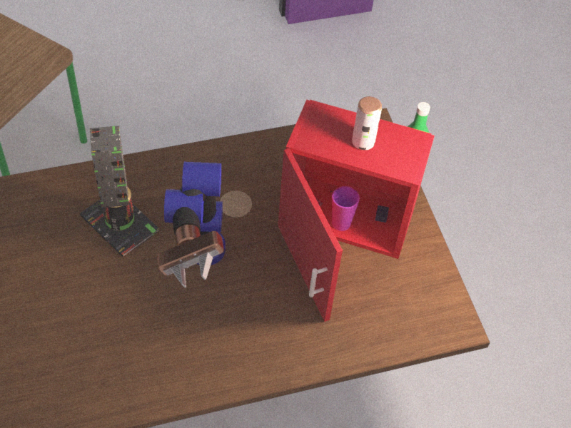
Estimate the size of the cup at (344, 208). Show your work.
Physical span ≈ 11.5 cm
Edges: (344, 230), (346, 186)
Span in the image = sqrt((346 - 344)^2 + (230 - 186)^2) = 44 px
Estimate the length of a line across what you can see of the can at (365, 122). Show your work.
Physical span ≈ 4.9 cm
Edges: (356, 121), (377, 125)
Span in the image = sqrt((377 - 356)^2 + (125 - 121)^2) = 21 px
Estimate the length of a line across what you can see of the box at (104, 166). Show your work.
Physical span ≈ 6.8 cm
Edges: (94, 168), (124, 164)
Span in the image = sqrt((124 - 94)^2 + (168 - 164)^2) = 30 px
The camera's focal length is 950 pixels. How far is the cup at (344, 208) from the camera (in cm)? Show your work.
Distance from the camera = focal length * physical span / span in the image = 950 * 11.5 / 44 = 248.3 cm
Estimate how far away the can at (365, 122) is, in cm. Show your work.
Distance from the camera = focal length * physical span / span in the image = 950 * 4.9 / 21 = 221.7 cm
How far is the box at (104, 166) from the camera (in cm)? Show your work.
Distance from the camera = focal length * physical span / span in the image = 950 * 6.8 / 30 = 215.3 cm
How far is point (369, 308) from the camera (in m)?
2.31
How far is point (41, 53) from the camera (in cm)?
322.8
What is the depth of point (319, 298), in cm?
226.4
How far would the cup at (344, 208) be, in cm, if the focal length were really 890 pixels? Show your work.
Distance from the camera = focal length * physical span / span in the image = 890 * 11.5 / 44 = 232.6 cm
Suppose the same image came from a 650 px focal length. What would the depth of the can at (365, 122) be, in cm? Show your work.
Distance from the camera = focal length * physical span / span in the image = 650 * 4.9 / 21 = 151.7 cm
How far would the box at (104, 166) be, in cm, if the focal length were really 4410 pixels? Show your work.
Distance from the camera = focal length * physical span / span in the image = 4410 * 6.8 / 30 = 999.6 cm
